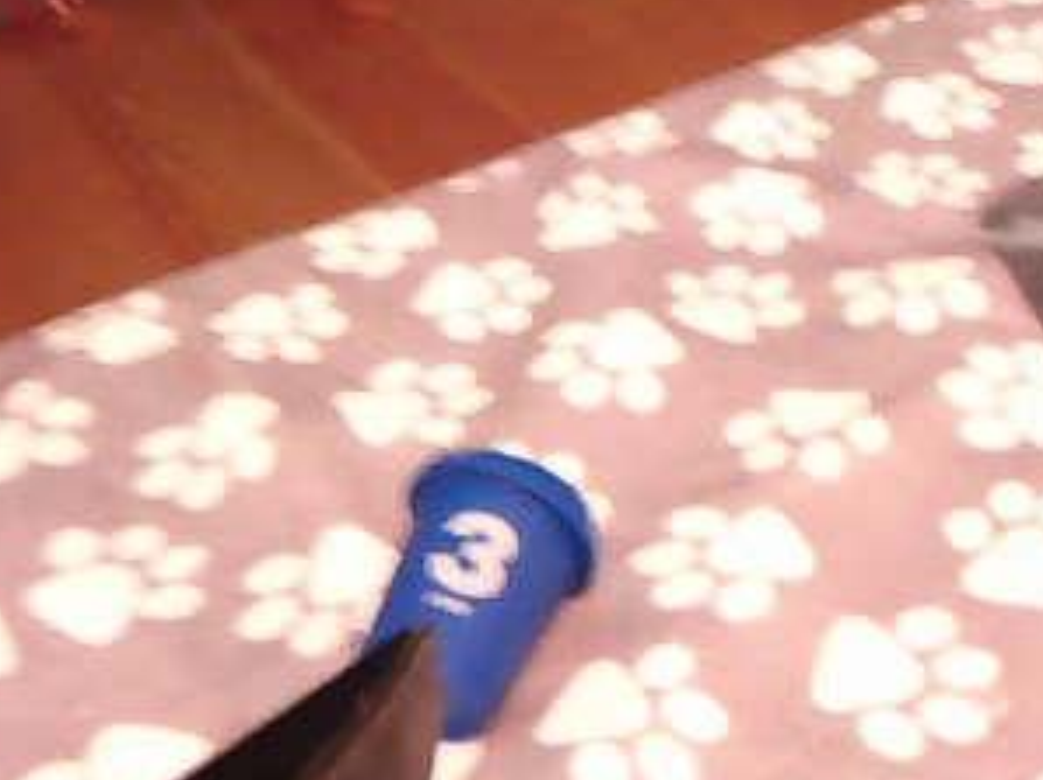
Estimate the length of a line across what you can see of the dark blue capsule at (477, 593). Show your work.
Real size ≈ 2.8 cm
Edge pixels: (403, 543), (542, 638)
Apparent size = √((542 - 403)² + (638 - 543)²) = 168 px
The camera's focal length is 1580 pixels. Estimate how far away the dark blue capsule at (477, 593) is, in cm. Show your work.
Depth = focal length × real size / apparent size = 1580 × 2.8 / 168 = 26.3 cm
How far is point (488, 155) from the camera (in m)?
0.435
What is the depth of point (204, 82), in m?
0.485
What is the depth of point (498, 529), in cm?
26.7
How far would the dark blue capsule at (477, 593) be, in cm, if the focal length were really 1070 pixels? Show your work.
Depth = focal length × real size / apparent size = 1070 × 2.8 / 168 = 17.8 cm
